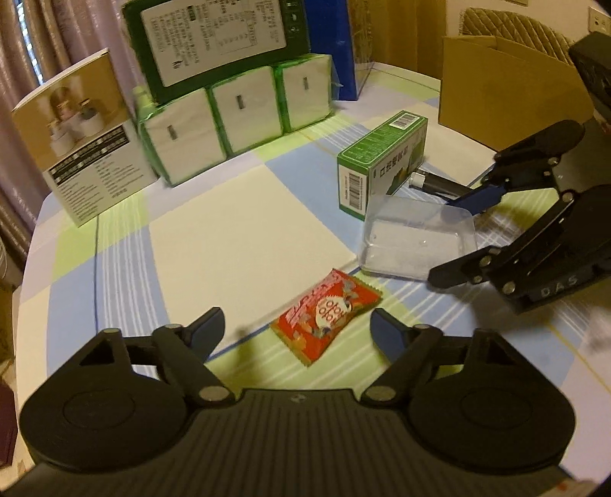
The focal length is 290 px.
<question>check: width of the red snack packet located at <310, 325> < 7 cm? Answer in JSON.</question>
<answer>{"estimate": true}</answer>
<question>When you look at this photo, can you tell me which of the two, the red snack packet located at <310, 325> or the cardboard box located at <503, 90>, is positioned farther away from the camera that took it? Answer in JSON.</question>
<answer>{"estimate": "cardboard box"}</answer>
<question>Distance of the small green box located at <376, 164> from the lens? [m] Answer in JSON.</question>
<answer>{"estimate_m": 0.207}</answer>
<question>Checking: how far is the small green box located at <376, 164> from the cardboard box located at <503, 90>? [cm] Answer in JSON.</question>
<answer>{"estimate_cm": 21.1}</answer>
